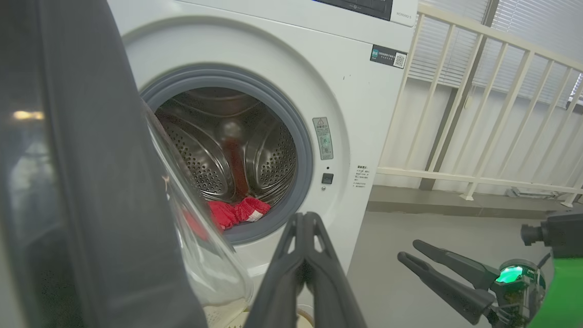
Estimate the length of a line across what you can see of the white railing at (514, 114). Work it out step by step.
Real size ≈ 86.4 cm
Edge pixels: (493, 184), (535, 45)
Size in the image = √((535 − 493)² + (184 − 45)²) = 145 px
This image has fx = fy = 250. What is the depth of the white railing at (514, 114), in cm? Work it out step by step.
Distance from the camera = focal length × real size / size in the image = 250 × 86.4 / 145 = 149.0 cm
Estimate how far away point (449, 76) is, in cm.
140.7
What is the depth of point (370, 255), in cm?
106.0
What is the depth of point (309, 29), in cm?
37.4
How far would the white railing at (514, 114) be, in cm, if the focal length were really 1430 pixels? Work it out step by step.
Distance from the camera = focal length × real size / size in the image = 1430 × 86.4 / 145 = 852.1 cm
